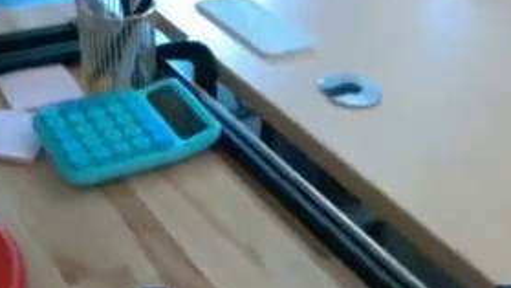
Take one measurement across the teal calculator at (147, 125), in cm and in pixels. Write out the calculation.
Physical size ≈ 15.9 cm
Edge pixels: (47, 151), (207, 111)
Size in the image = √((207 - 47)² + (151 - 111)²) = 165 px
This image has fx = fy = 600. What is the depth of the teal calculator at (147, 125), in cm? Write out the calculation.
Distance from the camera = focal length · physical size / size in the image = 600 · 15.9 / 165 = 57.8 cm
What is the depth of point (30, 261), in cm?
45.3
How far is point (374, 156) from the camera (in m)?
0.606
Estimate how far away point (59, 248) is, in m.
0.467
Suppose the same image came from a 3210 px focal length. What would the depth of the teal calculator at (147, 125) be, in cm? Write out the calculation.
Distance from the camera = focal length · physical size / size in the image = 3210 · 15.9 / 165 = 309.3 cm
